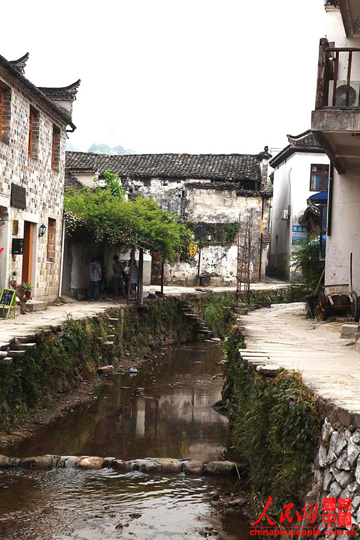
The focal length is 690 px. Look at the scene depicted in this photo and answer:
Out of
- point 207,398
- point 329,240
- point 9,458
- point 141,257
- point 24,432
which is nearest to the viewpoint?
point 9,458

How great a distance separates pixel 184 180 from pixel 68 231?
49.9 ft

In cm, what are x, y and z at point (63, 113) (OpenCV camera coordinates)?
(-319, -429, 1897)

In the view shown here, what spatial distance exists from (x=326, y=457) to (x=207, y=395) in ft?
30.4

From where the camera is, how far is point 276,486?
6.11m

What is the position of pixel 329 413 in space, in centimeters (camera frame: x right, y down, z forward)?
(114, 109, 528)

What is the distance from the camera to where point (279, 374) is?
23.2ft

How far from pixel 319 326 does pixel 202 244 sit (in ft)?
66.7

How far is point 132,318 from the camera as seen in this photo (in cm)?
2017

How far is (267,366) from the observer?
761 cm

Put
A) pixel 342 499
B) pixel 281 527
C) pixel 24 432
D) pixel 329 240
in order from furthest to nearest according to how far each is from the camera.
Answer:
pixel 329 240, pixel 24 432, pixel 281 527, pixel 342 499

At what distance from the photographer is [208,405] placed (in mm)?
13219

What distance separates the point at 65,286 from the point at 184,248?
10.4m

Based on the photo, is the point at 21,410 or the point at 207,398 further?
the point at 207,398

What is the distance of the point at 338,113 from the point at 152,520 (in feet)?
23.2

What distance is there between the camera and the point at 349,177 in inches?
620

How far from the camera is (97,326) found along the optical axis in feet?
53.0

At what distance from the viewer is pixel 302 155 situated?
117 feet

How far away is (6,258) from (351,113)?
27.8ft

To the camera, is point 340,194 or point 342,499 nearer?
point 342,499

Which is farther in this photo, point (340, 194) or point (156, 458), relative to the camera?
point (340, 194)

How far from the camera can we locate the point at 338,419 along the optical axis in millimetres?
5070

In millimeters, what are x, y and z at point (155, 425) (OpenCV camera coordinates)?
(-414, 2581, 11555)
